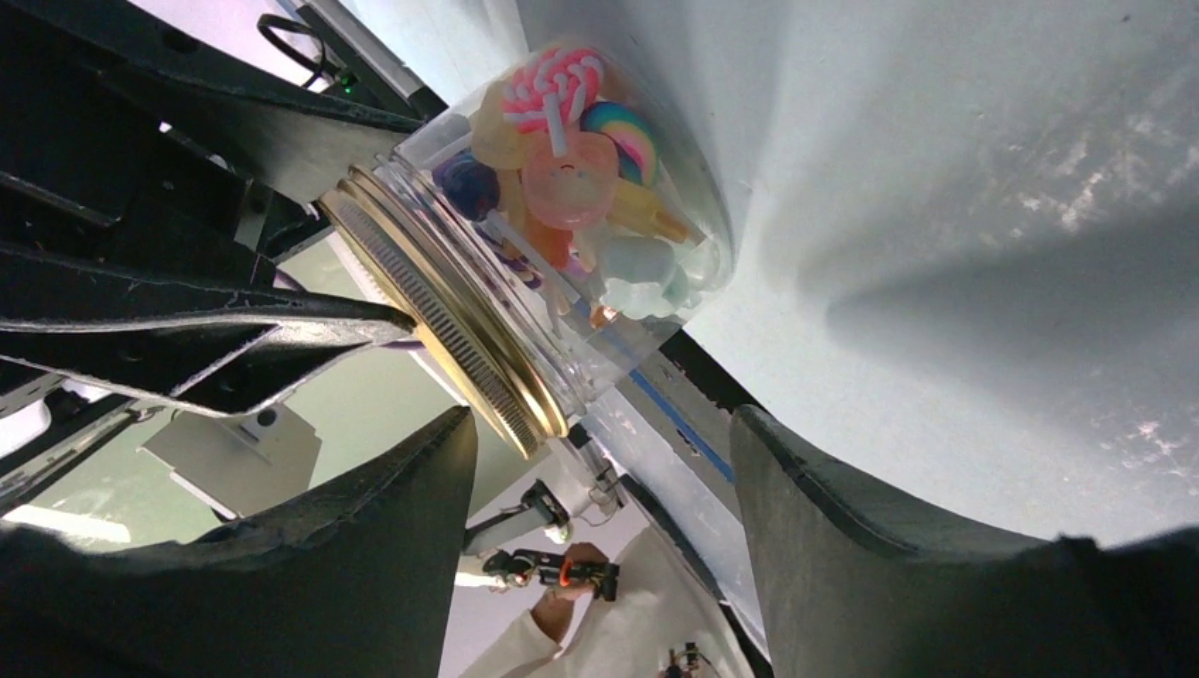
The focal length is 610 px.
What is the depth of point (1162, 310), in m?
0.070
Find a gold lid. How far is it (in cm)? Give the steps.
Position in the image: (385, 219)
Edge pixels: (352, 166), (551, 436)
Span in pixels = √((551 - 352)² + (436 - 166)²) = 335 px
Actual span ≈ 7.2 cm
Distance from the camera = focal length · actual span / span in pixels = 610 · 7.2 / 335 = 13.1 cm
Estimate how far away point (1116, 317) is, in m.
0.075
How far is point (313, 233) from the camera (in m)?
0.370
